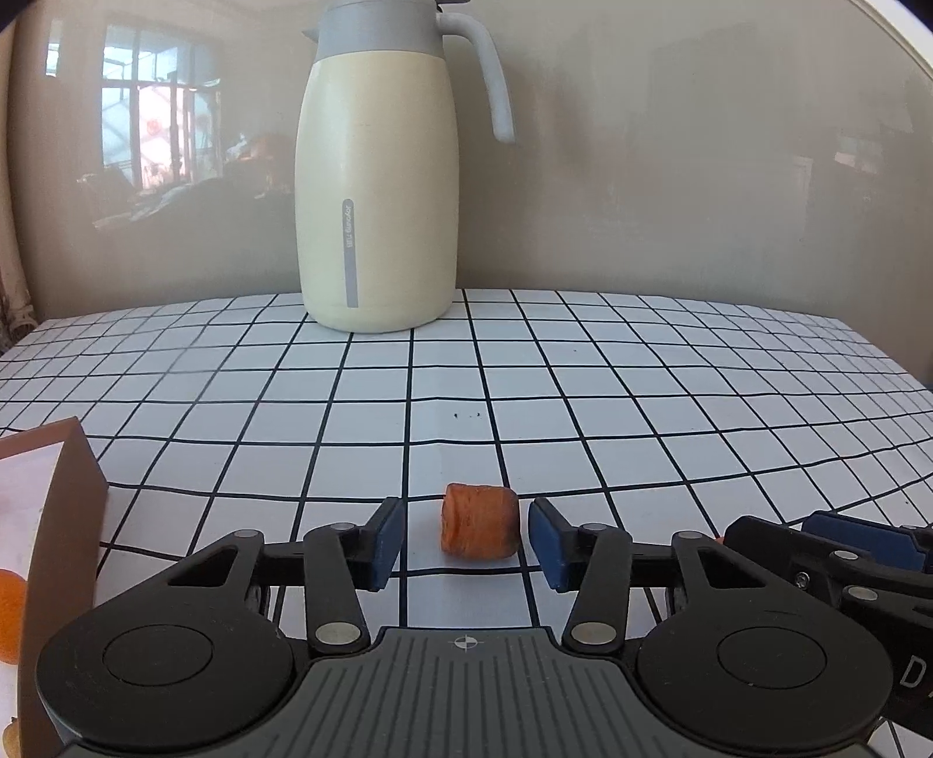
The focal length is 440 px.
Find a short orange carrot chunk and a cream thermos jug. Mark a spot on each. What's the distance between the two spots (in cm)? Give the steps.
Short orange carrot chunk: at (480, 520), depth ≈ 14.8 cm
Cream thermos jug: at (378, 169), depth ≈ 26.2 cm
Gap in the image plane ≈ 20.9 cm
Depth gap = 26.2 − 14.8 = 11.4 cm
Total distance = √(gap in the image plane² + depth gap²) = √(20.9² + 11.4²) = 23.8 cm
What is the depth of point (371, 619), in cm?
13.9
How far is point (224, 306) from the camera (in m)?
0.376
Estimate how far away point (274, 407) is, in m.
0.242
